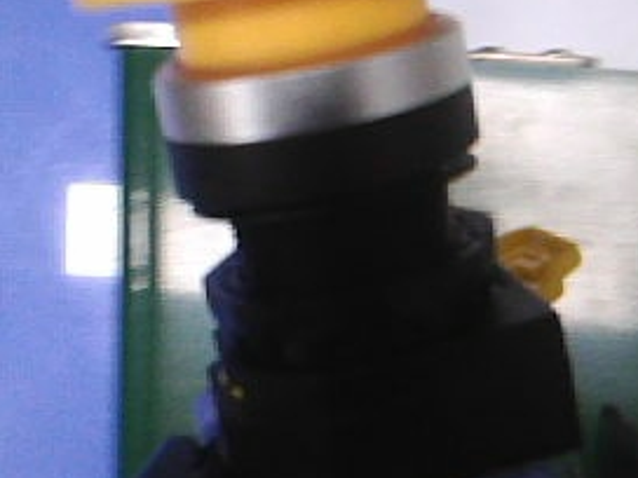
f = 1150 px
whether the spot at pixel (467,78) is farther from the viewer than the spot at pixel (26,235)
no
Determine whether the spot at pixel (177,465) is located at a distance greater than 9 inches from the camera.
no
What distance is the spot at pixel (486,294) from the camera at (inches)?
4.3 inches.
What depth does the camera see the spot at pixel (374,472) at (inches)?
Close to 4.1 inches.
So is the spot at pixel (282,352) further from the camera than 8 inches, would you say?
no
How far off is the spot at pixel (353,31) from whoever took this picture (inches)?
Looks like 3.9 inches.
